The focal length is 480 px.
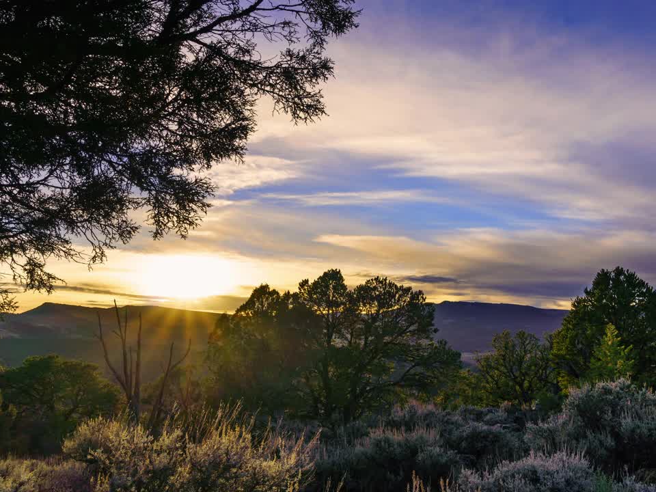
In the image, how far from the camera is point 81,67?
30.6ft

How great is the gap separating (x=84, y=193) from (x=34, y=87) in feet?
7.43

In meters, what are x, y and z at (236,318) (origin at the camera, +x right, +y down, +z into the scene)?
(-6.31, 5.01, 33.47)

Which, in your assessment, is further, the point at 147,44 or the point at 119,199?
the point at 119,199

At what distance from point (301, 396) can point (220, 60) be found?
1083 inches

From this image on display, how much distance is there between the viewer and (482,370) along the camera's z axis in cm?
5435

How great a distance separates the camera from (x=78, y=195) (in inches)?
414

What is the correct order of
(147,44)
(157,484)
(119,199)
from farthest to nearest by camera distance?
(119,199), (147,44), (157,484)

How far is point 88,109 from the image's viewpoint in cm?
955

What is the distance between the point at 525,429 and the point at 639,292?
2425 centimetres

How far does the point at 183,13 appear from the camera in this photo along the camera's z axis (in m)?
10.1

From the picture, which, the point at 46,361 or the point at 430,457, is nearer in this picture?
the point at 430,457

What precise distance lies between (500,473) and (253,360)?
1060 inches

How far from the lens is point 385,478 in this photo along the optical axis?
371 inches

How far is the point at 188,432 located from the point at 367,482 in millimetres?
4626

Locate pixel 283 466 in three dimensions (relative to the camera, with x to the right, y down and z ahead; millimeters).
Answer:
(-501, 2523, 5505)

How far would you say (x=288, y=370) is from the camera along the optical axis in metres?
33.4

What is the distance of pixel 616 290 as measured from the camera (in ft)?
112

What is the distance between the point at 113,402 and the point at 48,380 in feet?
21.1

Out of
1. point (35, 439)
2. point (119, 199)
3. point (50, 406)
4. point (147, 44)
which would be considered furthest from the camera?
point (50, 406)

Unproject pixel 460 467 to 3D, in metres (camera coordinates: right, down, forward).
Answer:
(2.66, 4.46, 9.59)

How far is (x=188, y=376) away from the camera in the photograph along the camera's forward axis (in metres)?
5.16

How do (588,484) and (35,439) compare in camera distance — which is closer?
(588,484)
